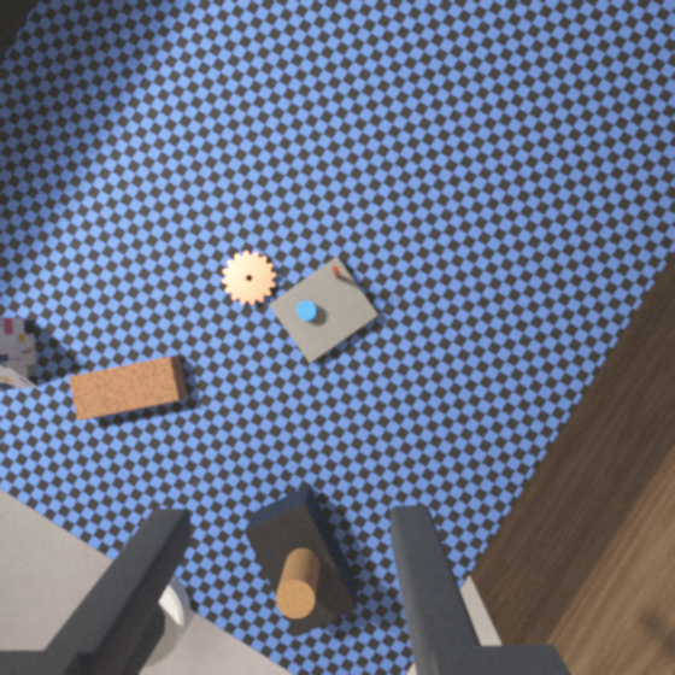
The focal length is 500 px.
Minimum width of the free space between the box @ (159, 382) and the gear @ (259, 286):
7.3 centimetres
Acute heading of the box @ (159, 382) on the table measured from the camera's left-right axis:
11°
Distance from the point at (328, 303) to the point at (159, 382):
16.5 centimetres
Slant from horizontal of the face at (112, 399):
0°
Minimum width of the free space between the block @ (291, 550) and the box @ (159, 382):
12.3 centimetres
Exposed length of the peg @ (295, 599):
5.3 centimetres
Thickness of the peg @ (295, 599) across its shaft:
2.8 centimetres
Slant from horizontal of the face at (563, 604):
90°
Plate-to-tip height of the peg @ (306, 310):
1.3 centimetres
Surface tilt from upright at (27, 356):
0°
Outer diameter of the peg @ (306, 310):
1.7 centimetres
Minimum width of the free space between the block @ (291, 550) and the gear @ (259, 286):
17.3 centimetres
